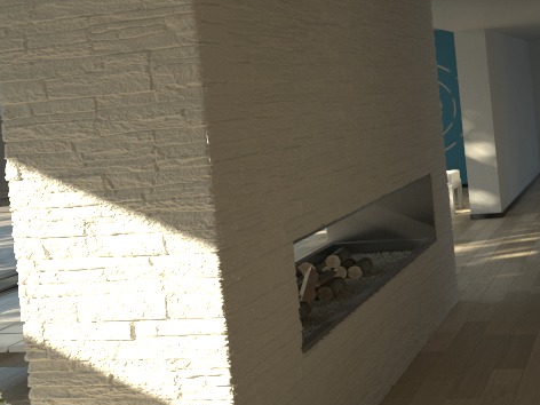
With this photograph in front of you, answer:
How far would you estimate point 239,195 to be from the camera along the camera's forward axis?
3192 millimetres

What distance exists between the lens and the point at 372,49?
4.89 metres

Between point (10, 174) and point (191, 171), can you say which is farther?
point (10, 174)

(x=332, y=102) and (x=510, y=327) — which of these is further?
(x=510, y=327)

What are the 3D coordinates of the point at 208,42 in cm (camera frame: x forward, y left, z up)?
(305, 18, 48)

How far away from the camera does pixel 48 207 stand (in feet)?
10.5

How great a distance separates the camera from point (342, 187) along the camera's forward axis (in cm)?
425

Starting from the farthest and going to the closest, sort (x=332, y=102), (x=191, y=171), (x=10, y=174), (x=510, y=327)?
(x=510, y=327), (x=332, y=102), (x=10, y=174), (x=191, y=171)

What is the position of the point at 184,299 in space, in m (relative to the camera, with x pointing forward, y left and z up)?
(3.07, 0.25, -0.29)

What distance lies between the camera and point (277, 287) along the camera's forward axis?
345cm

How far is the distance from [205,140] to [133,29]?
400mm

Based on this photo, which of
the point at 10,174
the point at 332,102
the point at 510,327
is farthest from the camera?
the point at 510,327

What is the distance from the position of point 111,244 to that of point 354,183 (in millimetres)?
1546

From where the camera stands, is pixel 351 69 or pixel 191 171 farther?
pixel 351 69

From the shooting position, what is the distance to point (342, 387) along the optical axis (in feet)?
13.4

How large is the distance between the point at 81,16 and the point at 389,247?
135 inches

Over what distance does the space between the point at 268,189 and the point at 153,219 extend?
0.50 metres

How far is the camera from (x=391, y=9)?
533 centimetres

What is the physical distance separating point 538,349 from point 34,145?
304 centimetres

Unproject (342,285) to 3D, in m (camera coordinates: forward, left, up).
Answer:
(5.02, -0.36, -0.41)

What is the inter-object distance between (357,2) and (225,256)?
81.7 inches

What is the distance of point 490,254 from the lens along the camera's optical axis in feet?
26.9

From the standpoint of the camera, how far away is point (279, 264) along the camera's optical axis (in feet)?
11.4
